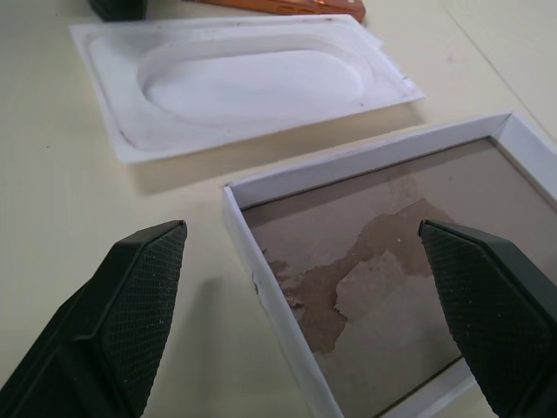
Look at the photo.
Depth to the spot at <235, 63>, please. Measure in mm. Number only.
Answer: 195
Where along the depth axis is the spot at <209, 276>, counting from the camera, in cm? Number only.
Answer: 12.3
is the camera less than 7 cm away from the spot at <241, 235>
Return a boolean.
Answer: false
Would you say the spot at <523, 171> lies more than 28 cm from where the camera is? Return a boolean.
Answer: false
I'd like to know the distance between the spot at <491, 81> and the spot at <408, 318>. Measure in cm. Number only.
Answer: 21.9
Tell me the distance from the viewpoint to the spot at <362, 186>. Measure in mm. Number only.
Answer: 163
